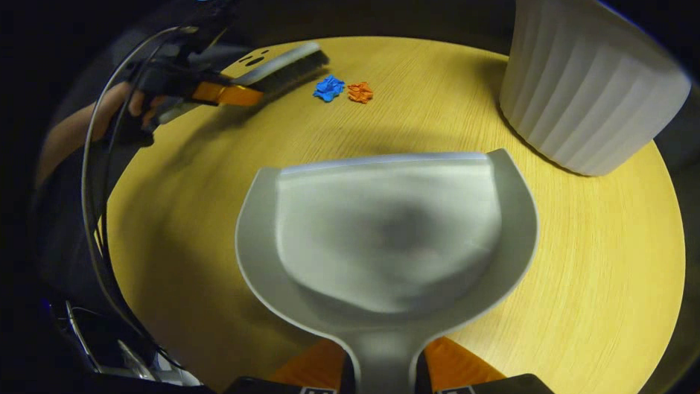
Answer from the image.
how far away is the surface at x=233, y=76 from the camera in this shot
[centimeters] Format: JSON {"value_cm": 47.0}
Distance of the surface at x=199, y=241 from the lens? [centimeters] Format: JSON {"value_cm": 23.3}
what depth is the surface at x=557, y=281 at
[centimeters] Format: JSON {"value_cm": 13.4}
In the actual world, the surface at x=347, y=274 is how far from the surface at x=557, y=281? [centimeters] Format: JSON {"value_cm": 18.2}
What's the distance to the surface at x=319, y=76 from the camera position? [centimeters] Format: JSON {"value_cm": 35.4}
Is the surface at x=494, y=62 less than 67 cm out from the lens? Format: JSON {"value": true}
